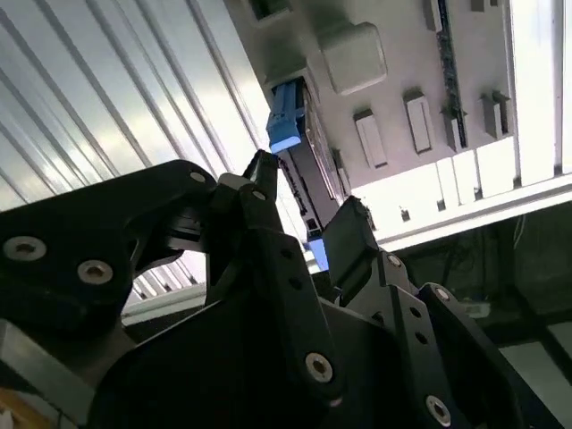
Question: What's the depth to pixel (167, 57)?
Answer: 32.1 cm.

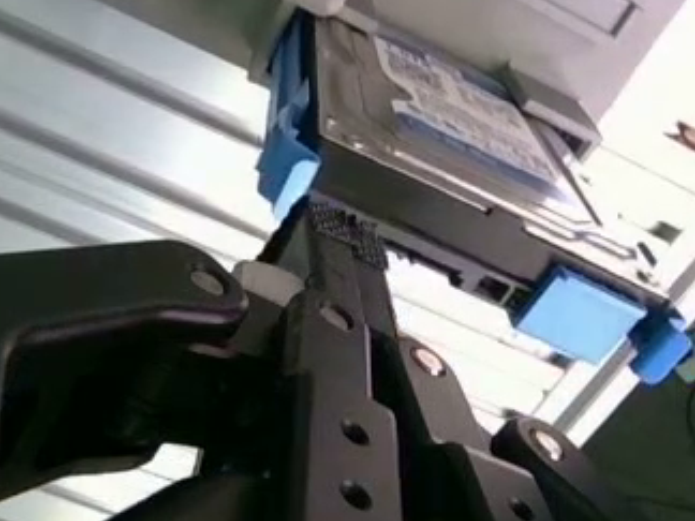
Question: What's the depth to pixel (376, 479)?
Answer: 8.8 cm.

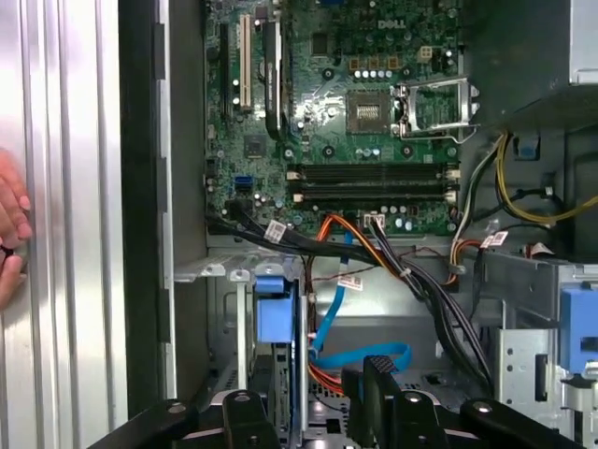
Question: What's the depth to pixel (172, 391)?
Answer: 21.9 cm.

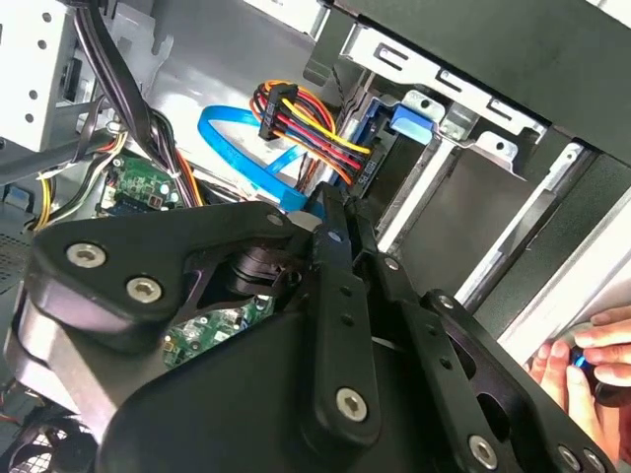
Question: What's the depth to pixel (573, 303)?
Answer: 37.0 cm.

